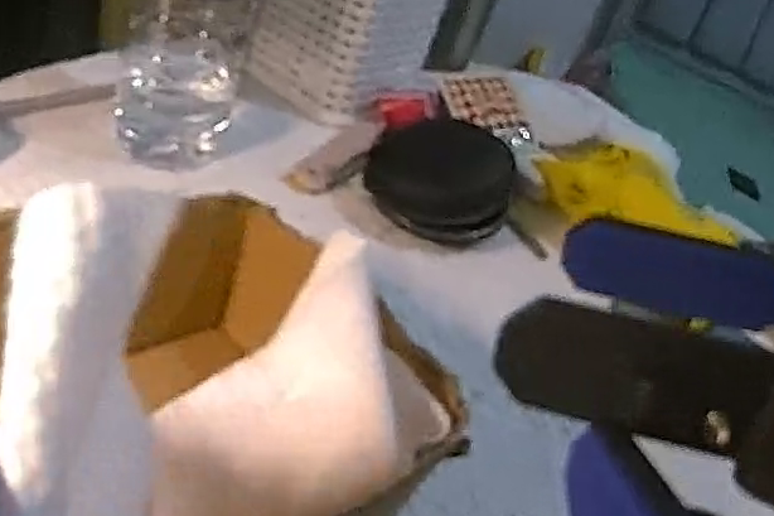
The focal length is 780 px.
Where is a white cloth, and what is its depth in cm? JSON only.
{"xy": [313, 422], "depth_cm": 22.2}
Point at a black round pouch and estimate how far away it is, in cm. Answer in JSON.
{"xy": [439, 177], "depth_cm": 40.9}
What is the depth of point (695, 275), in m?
0.157
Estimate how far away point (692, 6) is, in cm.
185.9
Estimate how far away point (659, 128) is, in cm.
152.5
